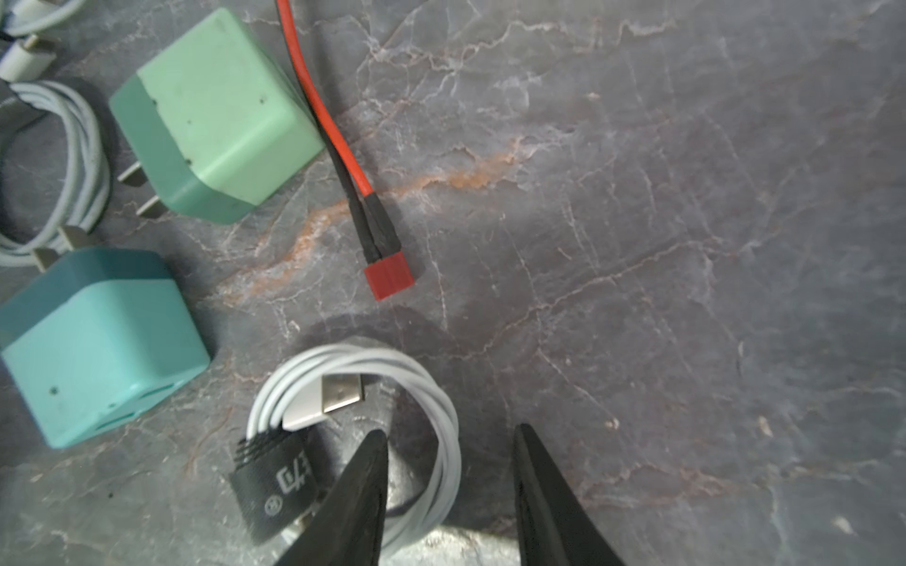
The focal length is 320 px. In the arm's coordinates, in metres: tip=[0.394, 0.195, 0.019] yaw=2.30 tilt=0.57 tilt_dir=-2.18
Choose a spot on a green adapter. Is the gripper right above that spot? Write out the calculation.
Green adapter: pixel (209, 111)
Spot straight below the gripper: (448, 451)
Gap right in the picture ≈ -0.065 m
Gap up in the picture ≈ 0.091 m
Picture right, in the arm's axes = (cos(yaw), sin(yaw)) = (cos(2.30), sin(2.30)) = (-0.666, 0.746)
Picture up, in the arm's axes = (-sin(yaw), cos(yaw)) = (-0.746, -0.666)
Move = gap right × picture right + gap up × picture up = -0.065 × (-0.666, 0.746) + 0.091 × (-0.746, -0.666) = (-0.025, -0.109) m
Goal = tip + move = (0.394, 0.195) + (-0.025, -0.109) = (0.369, 0.086) m
Length of the move = √((-0.025)² + (-0.109)²) = 0.112 m
Lined up (within 0.02 m)? 0.112 ≥ 0.02, so no
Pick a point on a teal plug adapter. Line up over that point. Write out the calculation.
Teal plug adapter: pixel (102, 346)
Spot straight below the gripper: (448, 451)
Gap right in the picture ≈ -0.097 m
Gap up in the picture ≈ 0.029 m
Picture right, in the arm's axes = (cos(yaw), sin(yaw)) = (cos(2.30), sin(2.30)) = (-0.666, 0.746)
Picture up, in the arm's axes = (-sin(yaw), cos(yaw)) = (-0.746, -0.666)
Move = gap right × picture right + gap up × picture up = -0.097 × (-0.666, 0.746) + 0.029 × (-0.746, -0.666) = (0.043, -0.092) m
Goal = tip + move = (0.394, 0.195) + (0.043, -0.092) = (0.437, 0.103) m
Length of the move = √(0.043² + (-0.092)²) = 0.102 m
Lined up to begin with (within 0.02 m)? 0.102 ≥ 0.02, so no
